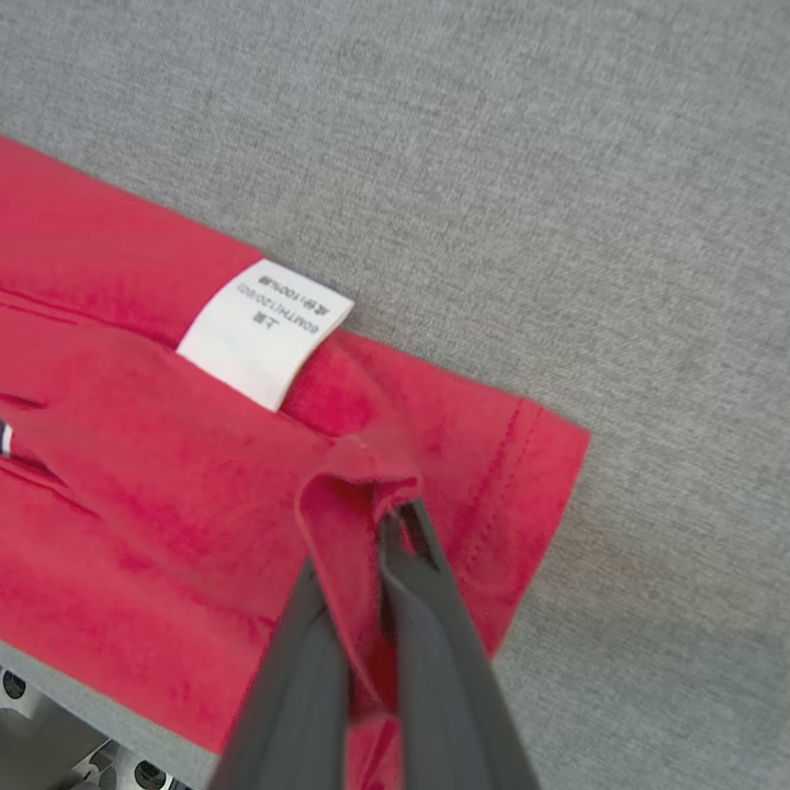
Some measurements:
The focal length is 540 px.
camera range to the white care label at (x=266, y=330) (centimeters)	12.6
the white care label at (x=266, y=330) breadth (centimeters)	2.7
